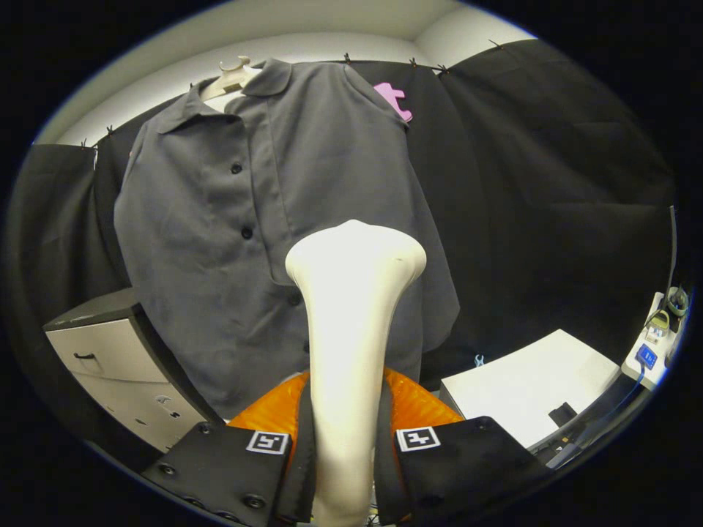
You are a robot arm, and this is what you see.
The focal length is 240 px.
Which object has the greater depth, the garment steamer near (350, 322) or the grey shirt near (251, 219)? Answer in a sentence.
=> Checking the garment steamer near (350, 322) against the grey shirt near (251, 219), the farther from the camera turns out to be the grey shirt.
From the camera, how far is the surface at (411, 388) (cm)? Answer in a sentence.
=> The distance between the lens and the surface at (411, 388) is 10.6cm.
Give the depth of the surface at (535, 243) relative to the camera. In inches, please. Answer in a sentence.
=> The range from the camera to the surface at (535, 243) is 30.0in.
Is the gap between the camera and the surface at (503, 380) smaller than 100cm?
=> yes
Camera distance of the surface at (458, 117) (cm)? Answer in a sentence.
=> The distance from the camera to the surface at (458, 117) is 85.3cm.
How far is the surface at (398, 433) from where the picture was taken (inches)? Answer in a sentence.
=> The surface at (398, 433) has a depth from the camera of 2.5in.
